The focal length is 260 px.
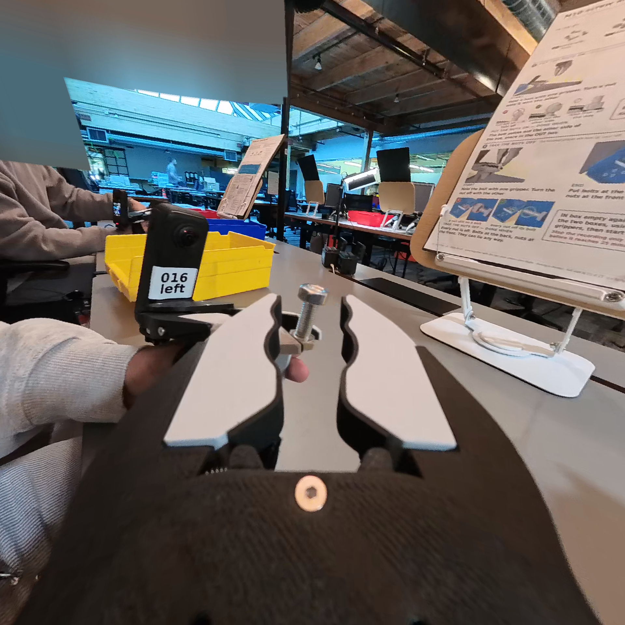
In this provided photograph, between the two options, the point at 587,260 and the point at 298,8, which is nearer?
the point at 587,260

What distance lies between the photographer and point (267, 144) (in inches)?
51.01

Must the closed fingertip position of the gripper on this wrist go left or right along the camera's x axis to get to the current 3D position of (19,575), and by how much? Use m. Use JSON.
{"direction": "left", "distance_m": 0.231}

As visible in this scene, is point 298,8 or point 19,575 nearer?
point 19,575

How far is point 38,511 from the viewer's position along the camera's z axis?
0.818ft

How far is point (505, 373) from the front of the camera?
0.38 m

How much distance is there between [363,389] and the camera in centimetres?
7.8

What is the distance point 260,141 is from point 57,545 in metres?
1.62

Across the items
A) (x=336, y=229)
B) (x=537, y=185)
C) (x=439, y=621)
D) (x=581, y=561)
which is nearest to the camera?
(x=439, y=621)

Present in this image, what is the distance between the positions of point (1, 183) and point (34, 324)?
0.76m

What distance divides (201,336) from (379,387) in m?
0.13

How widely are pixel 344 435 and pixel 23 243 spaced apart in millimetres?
1000

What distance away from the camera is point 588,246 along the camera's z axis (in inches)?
11.87

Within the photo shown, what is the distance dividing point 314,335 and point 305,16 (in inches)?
229.95

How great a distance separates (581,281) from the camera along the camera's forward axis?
0.30 m

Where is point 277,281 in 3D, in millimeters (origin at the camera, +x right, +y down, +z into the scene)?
(-93, -83, 693)

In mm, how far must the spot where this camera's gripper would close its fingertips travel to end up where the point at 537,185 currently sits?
396

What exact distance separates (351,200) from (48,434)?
12.758ft

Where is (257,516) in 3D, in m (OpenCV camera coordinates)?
(-0.010, 0.037, 0.047)

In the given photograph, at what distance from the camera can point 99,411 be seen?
8.98 inches

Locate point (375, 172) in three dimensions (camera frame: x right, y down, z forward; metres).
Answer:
(0.529, -1.176, 2.201)

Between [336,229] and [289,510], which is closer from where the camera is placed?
[289,510]

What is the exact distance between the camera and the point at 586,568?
0.574 feet

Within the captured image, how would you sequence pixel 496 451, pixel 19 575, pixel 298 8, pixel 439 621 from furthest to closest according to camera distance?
pixel 298 8, pixel 19 575, pixel 496 451, pixel 439 621

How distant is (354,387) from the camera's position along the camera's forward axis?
7.8 cm

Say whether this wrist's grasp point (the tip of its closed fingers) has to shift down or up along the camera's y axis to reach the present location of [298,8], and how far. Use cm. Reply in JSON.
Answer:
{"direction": "up", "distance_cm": 162.4}

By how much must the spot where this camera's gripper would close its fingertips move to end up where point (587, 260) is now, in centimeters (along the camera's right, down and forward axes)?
(31.4, -5.2, 15.4)
